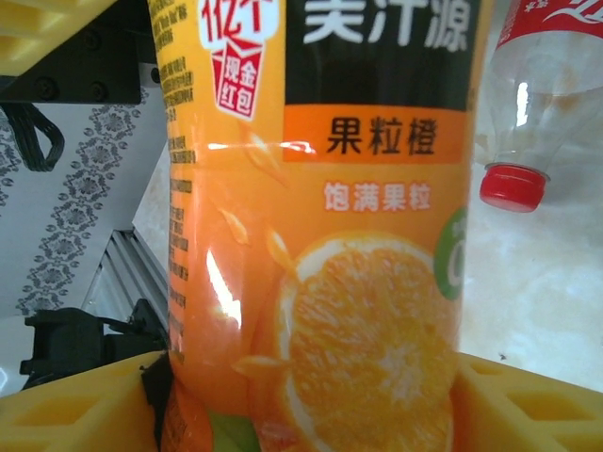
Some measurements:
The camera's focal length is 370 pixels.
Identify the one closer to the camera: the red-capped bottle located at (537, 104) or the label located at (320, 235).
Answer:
label
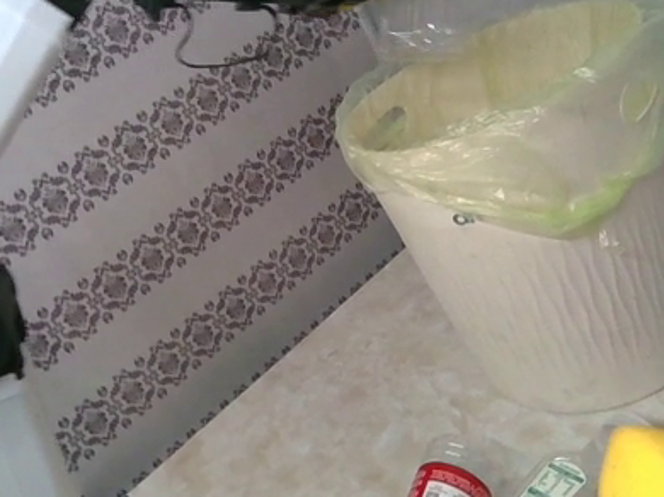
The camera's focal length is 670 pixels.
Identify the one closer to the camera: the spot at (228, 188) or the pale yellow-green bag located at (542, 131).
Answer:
pale yellow-green bag located at (542, 131)
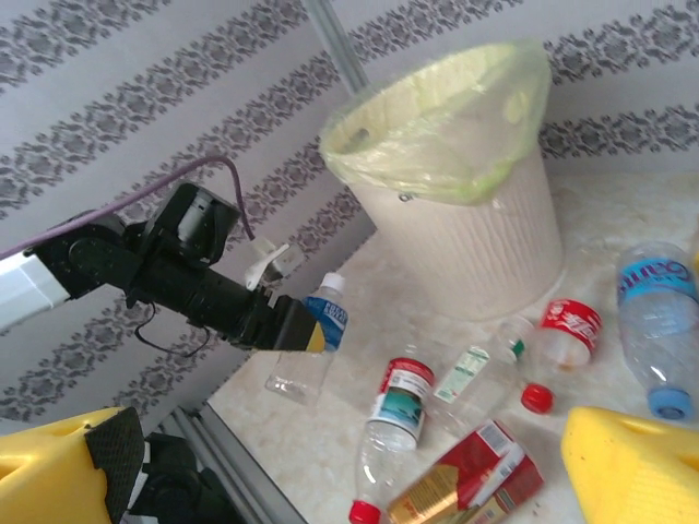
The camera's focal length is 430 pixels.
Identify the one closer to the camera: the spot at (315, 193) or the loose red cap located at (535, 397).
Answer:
loose red cap located at (535, 397)
